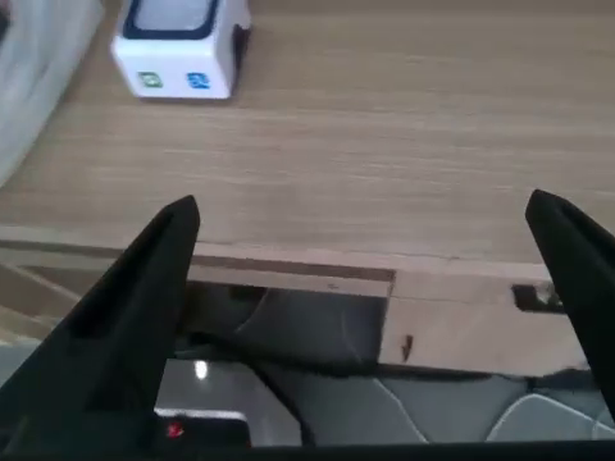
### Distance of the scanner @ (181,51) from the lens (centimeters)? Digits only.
32.4

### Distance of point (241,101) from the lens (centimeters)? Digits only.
37.3

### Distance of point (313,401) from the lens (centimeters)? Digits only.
82.8

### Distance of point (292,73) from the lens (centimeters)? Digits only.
38.6

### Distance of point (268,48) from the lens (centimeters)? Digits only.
40.5

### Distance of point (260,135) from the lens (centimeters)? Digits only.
35.4

